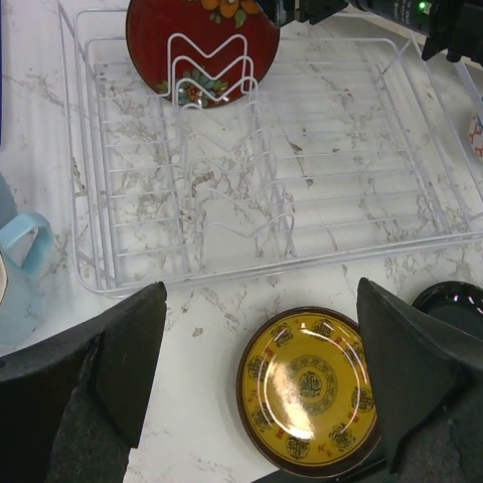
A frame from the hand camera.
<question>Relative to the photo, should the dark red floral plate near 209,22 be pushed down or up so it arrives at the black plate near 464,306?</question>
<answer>down</answer>
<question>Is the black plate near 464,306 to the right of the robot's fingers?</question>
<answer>yes</answer>
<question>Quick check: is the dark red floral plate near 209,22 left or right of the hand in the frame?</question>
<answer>left</answer>
